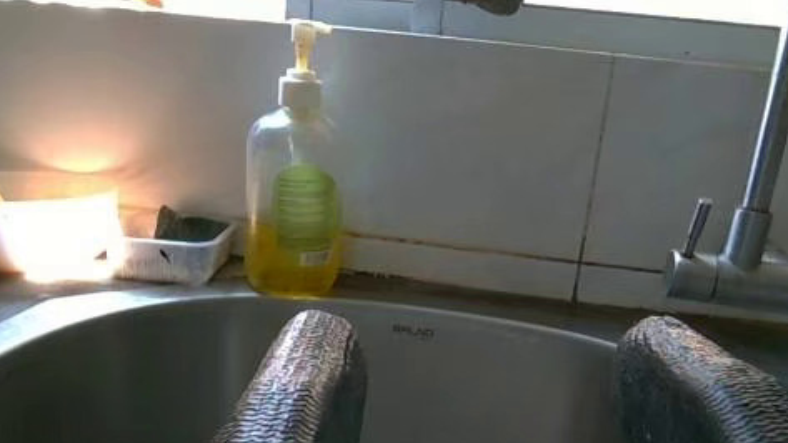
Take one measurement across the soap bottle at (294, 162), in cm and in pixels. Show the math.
True size ≈ 18.5 cm
Edge pixels: (294, 20), (294, 293)
Apparent size = 293 - 20 = 273 px
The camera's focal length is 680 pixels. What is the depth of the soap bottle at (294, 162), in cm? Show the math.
Distance from the camera = focal length · true size / apparent size = 680 · 18.5 / 273 = 46.1 cm
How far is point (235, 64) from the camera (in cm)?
50.8
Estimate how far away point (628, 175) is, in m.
0.498
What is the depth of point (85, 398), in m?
0.404
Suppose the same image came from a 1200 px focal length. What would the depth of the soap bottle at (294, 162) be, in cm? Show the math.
Distance from the camera = focal length · true size / apparent size = 1200 · 18.5 / 273 = 81.3 cm
